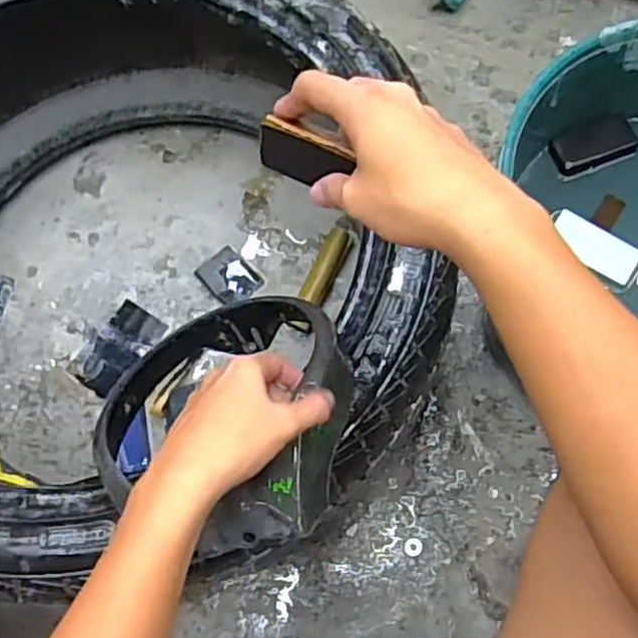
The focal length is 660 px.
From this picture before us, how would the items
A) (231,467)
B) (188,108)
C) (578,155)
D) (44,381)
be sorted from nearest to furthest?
(231,467), (578,155), (44,381), (188,108)

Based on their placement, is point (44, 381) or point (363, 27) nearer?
point (363, 27)

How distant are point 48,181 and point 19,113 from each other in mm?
94

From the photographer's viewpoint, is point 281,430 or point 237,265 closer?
point 281,430

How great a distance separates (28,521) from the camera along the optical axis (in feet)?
1.749

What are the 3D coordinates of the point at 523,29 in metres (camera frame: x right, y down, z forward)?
(0.300, -0.417, 0.966)

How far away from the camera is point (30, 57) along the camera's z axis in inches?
35.96

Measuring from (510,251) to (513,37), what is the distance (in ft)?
2.601

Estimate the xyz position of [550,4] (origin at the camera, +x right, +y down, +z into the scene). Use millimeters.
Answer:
(344, -460, 978)

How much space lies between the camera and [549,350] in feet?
0.909

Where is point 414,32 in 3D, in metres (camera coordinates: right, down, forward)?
(0.142, -0.409, 0.980)

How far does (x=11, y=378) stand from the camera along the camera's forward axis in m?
0.853

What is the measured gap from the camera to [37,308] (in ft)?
2.910

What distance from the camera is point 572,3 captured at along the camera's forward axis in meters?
0.974

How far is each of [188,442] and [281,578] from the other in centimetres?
39.8

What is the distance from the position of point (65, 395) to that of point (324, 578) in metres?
0.385

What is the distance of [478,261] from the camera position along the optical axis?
30.1 centimetres

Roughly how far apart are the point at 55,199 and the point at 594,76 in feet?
2.255

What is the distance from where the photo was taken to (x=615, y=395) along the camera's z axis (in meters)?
0.256

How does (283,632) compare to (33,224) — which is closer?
(283,632)

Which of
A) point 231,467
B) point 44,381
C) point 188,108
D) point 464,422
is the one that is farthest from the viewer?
point 188,108

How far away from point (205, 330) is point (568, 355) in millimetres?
416

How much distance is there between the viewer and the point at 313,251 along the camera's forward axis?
2.877 feet
